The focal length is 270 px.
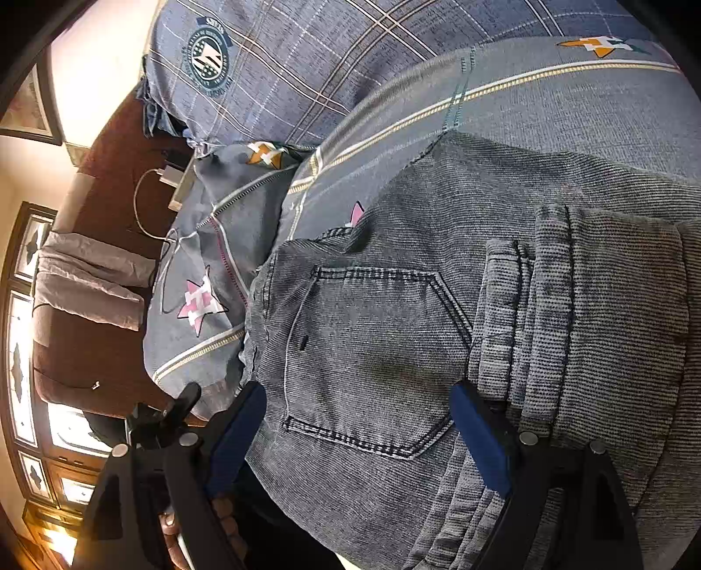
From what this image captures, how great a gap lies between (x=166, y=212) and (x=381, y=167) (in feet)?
1.856

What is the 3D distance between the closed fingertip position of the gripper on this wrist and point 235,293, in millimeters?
271

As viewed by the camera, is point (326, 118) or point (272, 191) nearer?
point (326, 118)

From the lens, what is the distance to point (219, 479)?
6.0cm

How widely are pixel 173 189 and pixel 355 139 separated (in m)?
0.508

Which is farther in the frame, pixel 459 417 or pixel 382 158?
pixel 382 158

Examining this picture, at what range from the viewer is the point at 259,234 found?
0.356m

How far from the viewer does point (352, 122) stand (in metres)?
0.266

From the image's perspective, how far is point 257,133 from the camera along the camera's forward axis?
0.353 m

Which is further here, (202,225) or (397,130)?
(202,225)

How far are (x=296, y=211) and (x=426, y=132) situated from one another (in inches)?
7.85

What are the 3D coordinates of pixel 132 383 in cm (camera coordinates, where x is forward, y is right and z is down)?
(47.9, -54.6, 19.2)

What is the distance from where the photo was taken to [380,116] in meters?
0.227

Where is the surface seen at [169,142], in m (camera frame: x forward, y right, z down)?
(0.456, -0.455, -0.404)

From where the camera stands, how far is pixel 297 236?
0.297m

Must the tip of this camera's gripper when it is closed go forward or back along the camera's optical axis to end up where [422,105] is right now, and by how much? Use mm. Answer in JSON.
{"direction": "forward", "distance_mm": 56}

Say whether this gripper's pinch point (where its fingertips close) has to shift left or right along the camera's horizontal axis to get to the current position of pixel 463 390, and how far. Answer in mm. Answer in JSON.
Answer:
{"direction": "right", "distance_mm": 42}

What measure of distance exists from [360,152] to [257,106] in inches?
8.49

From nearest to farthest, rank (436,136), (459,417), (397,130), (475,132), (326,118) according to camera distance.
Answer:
(459,417) < (475,132) < (436,136) < (397,130) < (326,118)

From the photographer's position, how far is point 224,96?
0.961 ft

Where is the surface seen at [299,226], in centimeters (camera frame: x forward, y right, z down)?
(30.1, -6.2, -9.3)

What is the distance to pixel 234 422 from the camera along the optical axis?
80mm

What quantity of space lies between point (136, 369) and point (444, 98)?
0.763 metres

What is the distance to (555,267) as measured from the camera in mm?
77

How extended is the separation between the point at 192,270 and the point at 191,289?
2.9 centimetres

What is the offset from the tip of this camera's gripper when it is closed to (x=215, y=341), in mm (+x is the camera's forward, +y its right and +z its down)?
(197, -186, 12)

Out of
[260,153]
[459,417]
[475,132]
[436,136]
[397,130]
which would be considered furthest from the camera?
[260,153]
